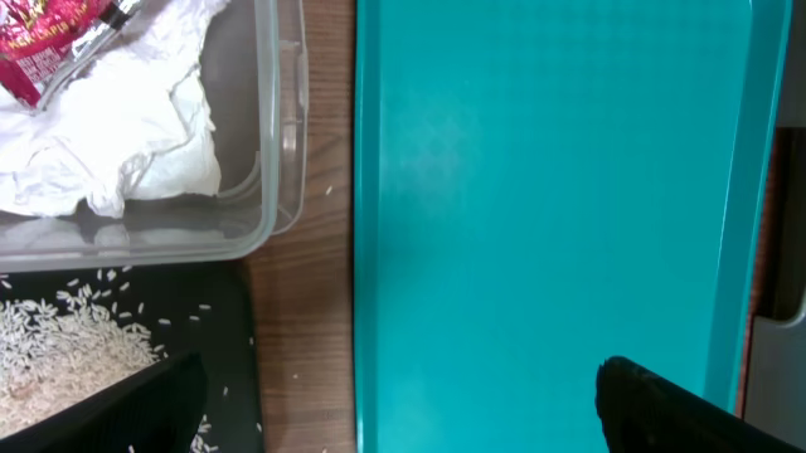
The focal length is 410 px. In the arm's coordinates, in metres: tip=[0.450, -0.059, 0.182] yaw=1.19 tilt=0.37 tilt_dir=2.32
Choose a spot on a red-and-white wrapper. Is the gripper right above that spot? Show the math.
Red-and-white wrapper: pixel (57, 32)
Going straight down, the gripper lands at: (357, 245)
Error right in the picture: about -0.153 m
Error up in the picture: about 0.119 m
Picture right, in the arm's axes = (cos(yaw), sin(yaw)) = (cos(1.19), sin(1.19)) = (0.372, 0.928)
Picture up, in the arm's axes = (-sin(yaw), cos(yaw)) = (-0.928, 0.372)
Move = error right * picture right + error up * picture up = -0.153 * (0.372, 0.928) + 0.119 * (-0.928, 0.372) = (-0.167, -0.098) m
Target = tip + move = (0.450, -0.059) + (-0.167, -0.098) = (0.283, -0.157) m
Length of the move = sqrt((-0.167)^2 + (-0.098)^2) = 0.194 m
Lined up (within 0.02 m)? 0.194 >= 0.02, so no
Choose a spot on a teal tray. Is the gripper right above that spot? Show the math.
Teal tray: pixel (567, 117)
Going straight down, the gripper lands at: (357, 245)
Error right in the picture: about 0.146 m
Error up in the picture: about 0.088 m
Picture right, in the arm's axes = (cos(yaw), sin(yaw)) = (cos(1.19), sin(1.19)) = (0.372, 0.928)
Picture up, in the arm's axes = (-sin(yaw), cos(yaw)) = (-0.928, 0.372)
Move = error right * picture right + error up * picture up = 0.146 * (0.372, 0.928) + 0.088 * (-0.928, 0.372) = (-0.027, 0.168) m
Target = tip + move = (0.450, -0.059) + (-0.027, 0.168) = (0.423, 0.109) m
Length of the move = sqrt((-0.027)^2 + 0.168^2) = 0.170 m
Lined up (within 0.02 m)? 0.170 >= 0.02, so no
